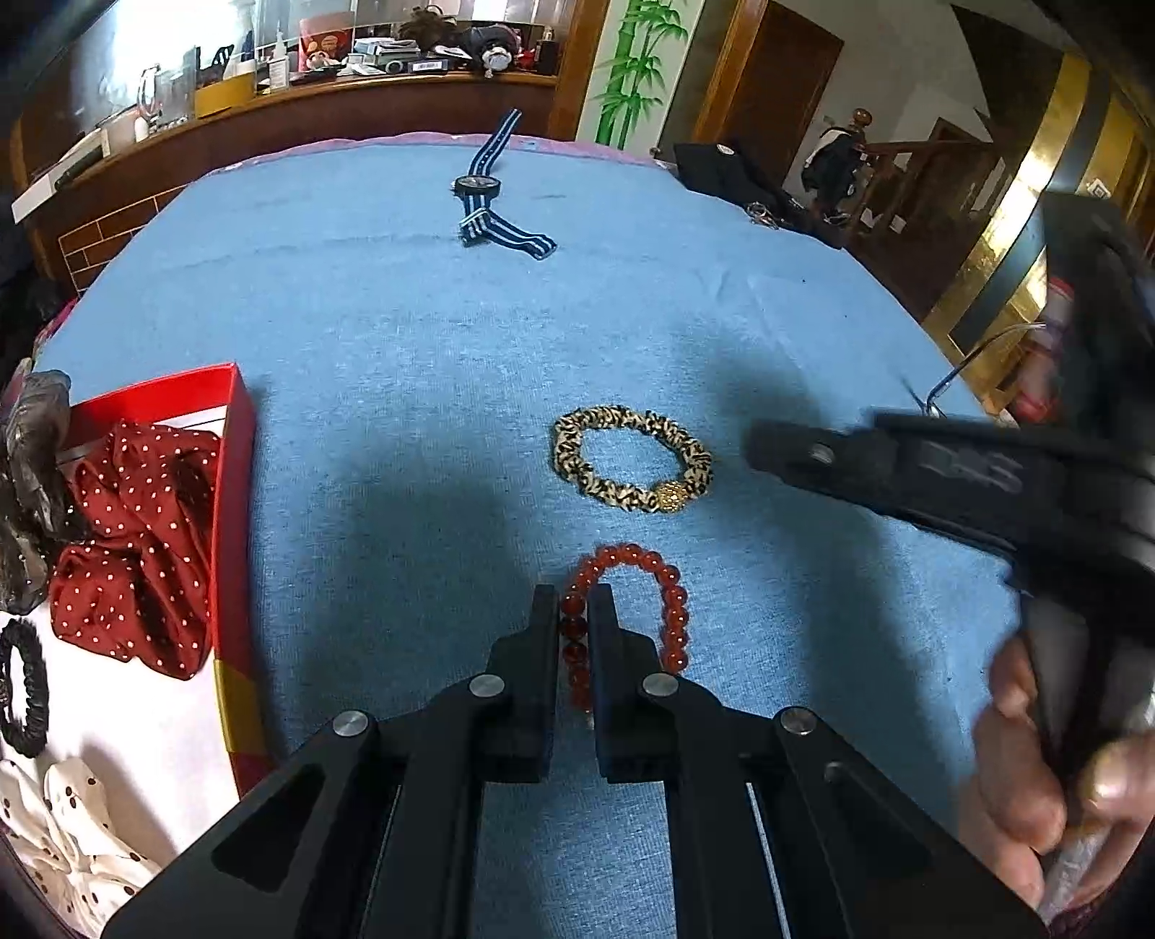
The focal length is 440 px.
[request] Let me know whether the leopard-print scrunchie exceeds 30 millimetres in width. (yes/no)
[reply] yes
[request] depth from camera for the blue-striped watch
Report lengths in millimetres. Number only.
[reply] 300
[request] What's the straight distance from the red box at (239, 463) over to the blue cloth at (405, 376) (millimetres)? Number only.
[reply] 84
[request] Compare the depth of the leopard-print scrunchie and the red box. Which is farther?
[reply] leopard-print scrunchie
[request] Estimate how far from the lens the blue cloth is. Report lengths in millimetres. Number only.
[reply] 185
